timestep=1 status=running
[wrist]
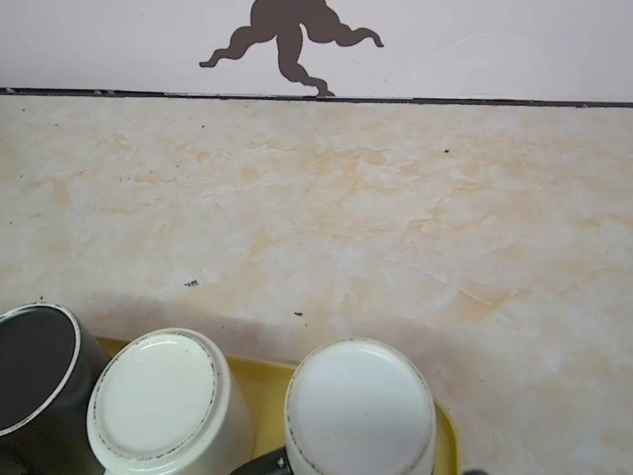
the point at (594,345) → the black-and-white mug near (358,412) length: 22.1 cm
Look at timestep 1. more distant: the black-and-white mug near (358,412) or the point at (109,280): The point at (109,280)
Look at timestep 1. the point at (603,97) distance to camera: 53.9 cm
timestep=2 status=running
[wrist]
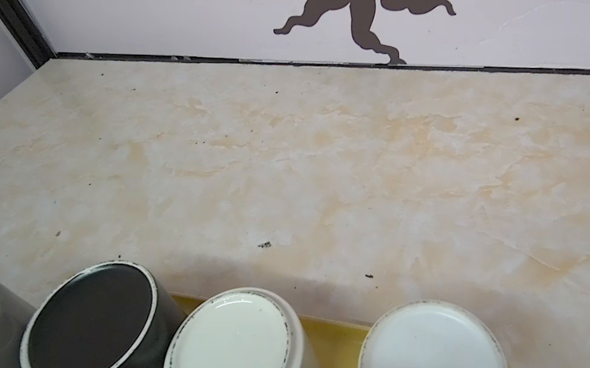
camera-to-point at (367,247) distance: 35.6 cm
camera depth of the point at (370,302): 31.7 cm
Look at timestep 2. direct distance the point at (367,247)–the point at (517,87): 27.6 cm
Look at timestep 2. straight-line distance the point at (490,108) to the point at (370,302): 26.9 cm
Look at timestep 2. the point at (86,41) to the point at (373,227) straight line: 64.8 cm
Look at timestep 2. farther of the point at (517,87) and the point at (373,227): The point at (517,87)
